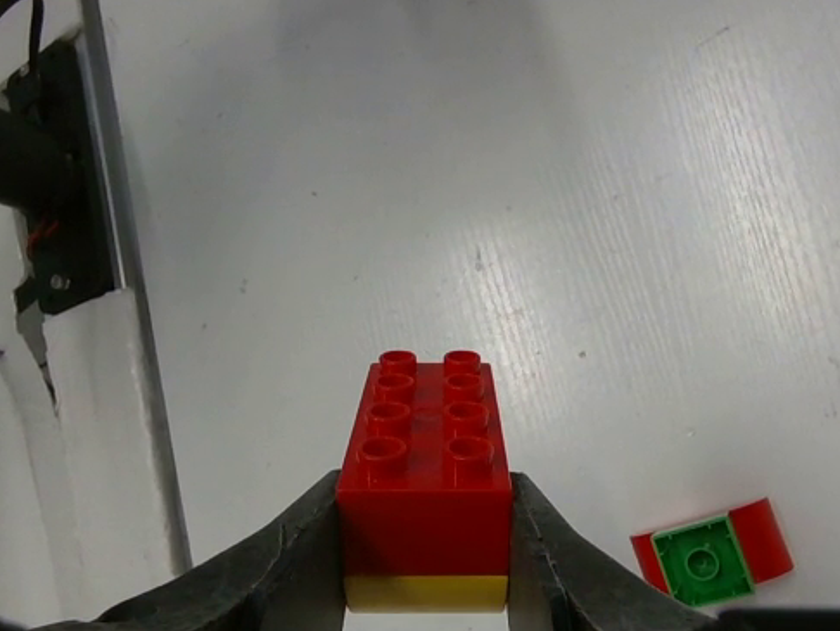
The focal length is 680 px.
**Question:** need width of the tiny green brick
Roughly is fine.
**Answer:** 3 cm.

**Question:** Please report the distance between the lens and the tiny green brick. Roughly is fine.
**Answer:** 27 cm.

